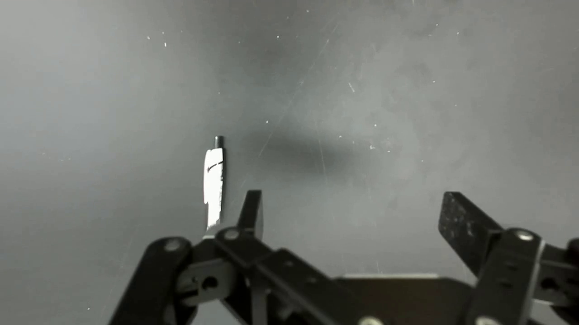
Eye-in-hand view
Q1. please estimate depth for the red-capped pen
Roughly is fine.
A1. not in this picture

